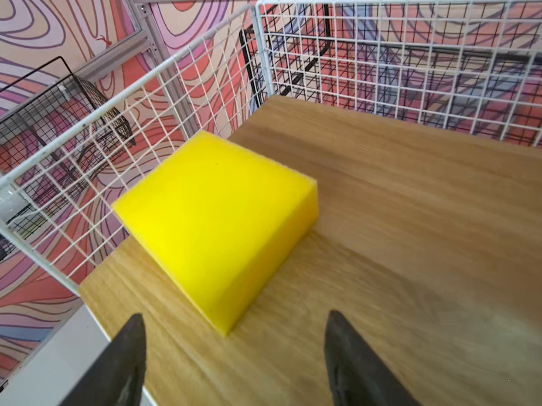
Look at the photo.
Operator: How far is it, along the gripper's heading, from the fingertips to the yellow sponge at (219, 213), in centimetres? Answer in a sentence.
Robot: Moving straight along its axis, the tool tip reaches the level of the yellow sponge at (219, 213) after 5.0 centimetres.
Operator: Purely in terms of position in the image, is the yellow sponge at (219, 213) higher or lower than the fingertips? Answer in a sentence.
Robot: In the image, the yellow sponge at (219, 213) appears higher than the fingertips.
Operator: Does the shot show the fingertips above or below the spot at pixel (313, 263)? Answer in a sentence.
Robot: In the shot, the fingertips are below the spot at pixel (313, 263).
